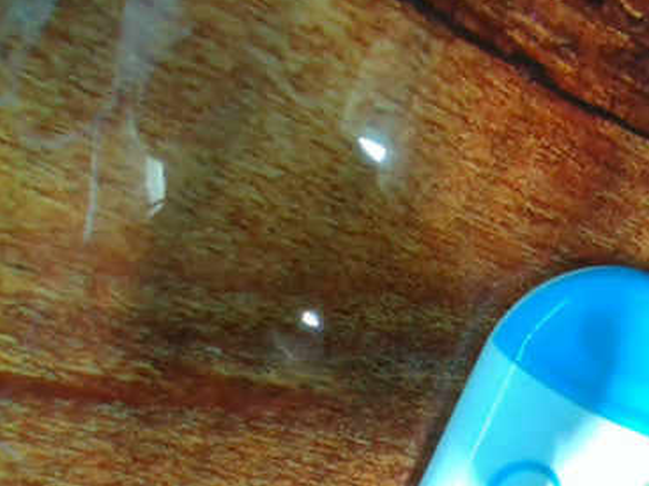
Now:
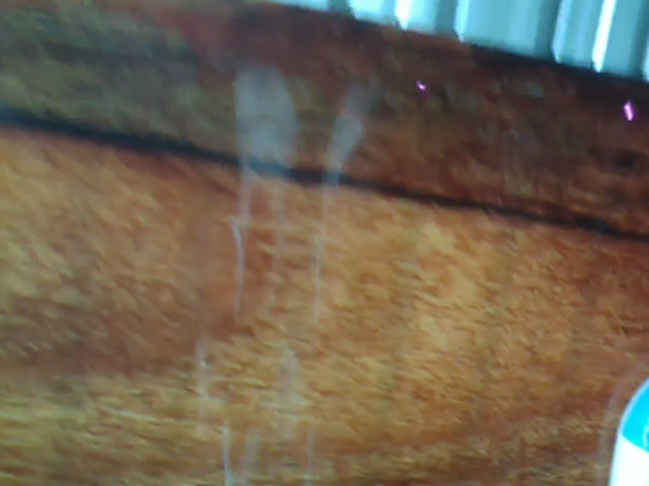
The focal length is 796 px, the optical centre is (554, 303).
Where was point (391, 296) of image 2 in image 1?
[234, 67]
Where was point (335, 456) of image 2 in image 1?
[91, 273]
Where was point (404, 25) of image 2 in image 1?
out of view
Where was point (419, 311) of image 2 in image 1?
[269, 103]
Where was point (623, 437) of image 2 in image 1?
[493, 344]
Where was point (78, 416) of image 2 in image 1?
out of view
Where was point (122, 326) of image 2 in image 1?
out of view
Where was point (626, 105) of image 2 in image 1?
out of view
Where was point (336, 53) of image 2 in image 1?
out of view
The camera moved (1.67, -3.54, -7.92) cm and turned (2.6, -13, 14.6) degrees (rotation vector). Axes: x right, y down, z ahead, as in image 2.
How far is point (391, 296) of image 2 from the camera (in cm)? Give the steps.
In image 1: (234, 67)
Lens distortion: small
Without the rotation = (234, 67) rotated by (-2.6, 13, -14.6) degrees = (390, 179)
Shift in y = 179 - 296 = -117 px
Pixels from centre = 179 - 303 = -124 px
Depth = (focal length · move down - pixels from centre · move ahead) / shift = (796 · (-3.54) - (-124) · (-7.92)) / (-117) = (-2817.84 - 982.08) / (-117) = -3799.92 / (-117) = 32.5 cm
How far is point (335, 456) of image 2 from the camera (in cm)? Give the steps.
In image 1: (91, 273)
Lens distortion: small
Without the rotation = (91, 273) rotated by (-2.6, 13, -14.6) degrees = (316, 395)
Shift in y = 395 - 456 = -61 px
Pixels from centre = 395 - 303 = 92 px
Depth = (focal length · move down - pixels from centre · move ahead) / shift = (796 · (-3.54) - 92 · (-7.92)) / (-61) = (-2817.84 - (-728.64)) / (-61) = -2089.2 / (-61) = 34.2 cm
